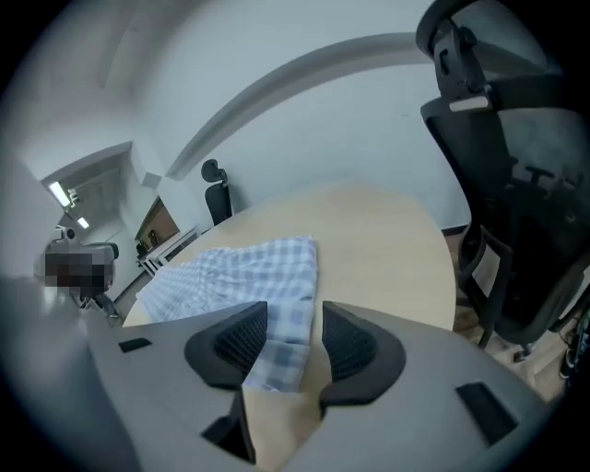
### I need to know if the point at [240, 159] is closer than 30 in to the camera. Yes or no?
No.

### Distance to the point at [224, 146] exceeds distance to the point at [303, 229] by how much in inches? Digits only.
29.6

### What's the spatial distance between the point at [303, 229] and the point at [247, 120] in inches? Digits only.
43.2

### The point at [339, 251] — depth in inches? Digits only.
7.3

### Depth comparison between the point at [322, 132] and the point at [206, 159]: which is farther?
point at [206, 159]

